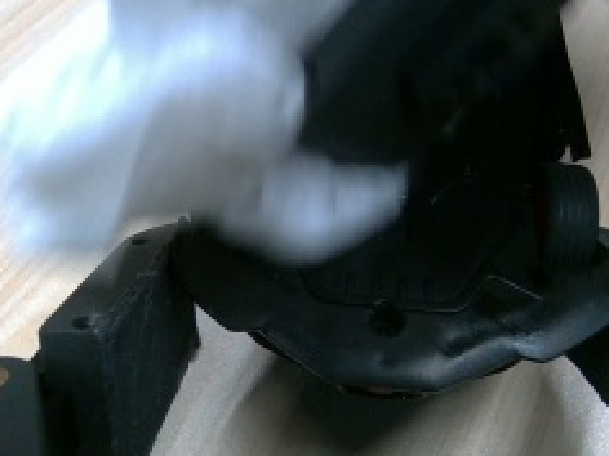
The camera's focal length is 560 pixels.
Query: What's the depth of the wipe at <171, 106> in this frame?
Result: About 5.0 cm.
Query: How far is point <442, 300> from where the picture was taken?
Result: About 7.6 cm.
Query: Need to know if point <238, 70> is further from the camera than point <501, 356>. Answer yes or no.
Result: No.
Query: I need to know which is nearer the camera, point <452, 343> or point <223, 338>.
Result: Point <452, 343>.
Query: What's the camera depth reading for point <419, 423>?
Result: About 10.8 cm.
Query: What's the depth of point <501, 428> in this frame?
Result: About 10.5 cm.
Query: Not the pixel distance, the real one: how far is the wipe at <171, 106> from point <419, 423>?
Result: About 8.3 cm.
